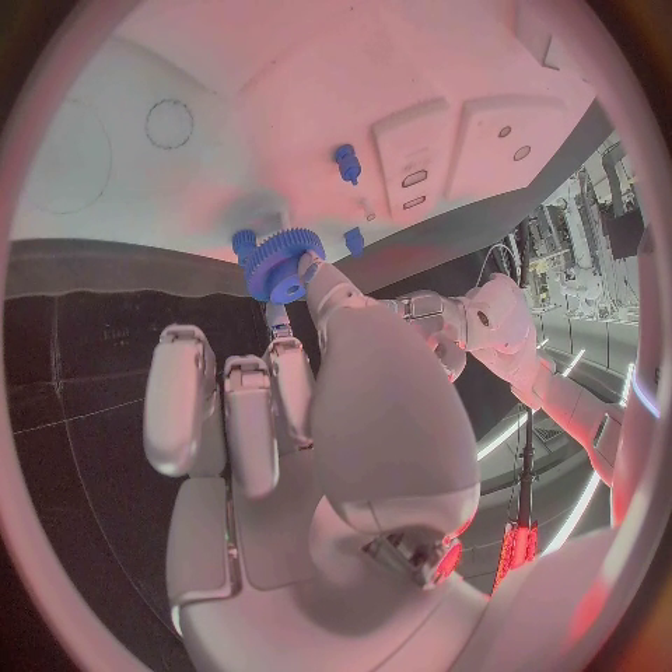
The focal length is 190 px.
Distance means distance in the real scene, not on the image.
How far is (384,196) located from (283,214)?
9.6cm

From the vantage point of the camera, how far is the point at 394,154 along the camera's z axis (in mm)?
102

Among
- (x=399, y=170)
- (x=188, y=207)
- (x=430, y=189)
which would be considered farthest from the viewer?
(x=430, y=189)

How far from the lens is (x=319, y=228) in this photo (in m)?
0.19

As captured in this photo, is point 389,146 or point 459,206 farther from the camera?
point 459,206

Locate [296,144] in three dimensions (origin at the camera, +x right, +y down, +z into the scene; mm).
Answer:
(-19, -89, 87)

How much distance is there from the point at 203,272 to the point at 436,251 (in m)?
0.46

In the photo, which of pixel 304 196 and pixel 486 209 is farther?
pixel 486 209

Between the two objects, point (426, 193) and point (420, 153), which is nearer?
point (420, 153)

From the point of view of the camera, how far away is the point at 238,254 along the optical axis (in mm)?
145

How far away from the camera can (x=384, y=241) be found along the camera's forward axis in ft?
0.88

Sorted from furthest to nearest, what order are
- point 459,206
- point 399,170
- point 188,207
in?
point 459,206
point 399,170
point 188,207

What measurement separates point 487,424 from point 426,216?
4.862 ft

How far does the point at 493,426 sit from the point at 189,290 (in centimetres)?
174.3

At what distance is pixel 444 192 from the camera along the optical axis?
6.26 inches

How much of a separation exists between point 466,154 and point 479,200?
13.0cm

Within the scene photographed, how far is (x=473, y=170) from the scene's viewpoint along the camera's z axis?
121 millimetres

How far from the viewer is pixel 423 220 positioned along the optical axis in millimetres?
226

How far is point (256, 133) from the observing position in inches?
2.83

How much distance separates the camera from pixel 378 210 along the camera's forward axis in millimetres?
181

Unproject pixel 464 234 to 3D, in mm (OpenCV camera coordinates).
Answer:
(282, -170, 315)

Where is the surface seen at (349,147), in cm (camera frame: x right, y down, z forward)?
(1.3, -9.6, 9.7)

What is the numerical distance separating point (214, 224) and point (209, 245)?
2.7 centimetres
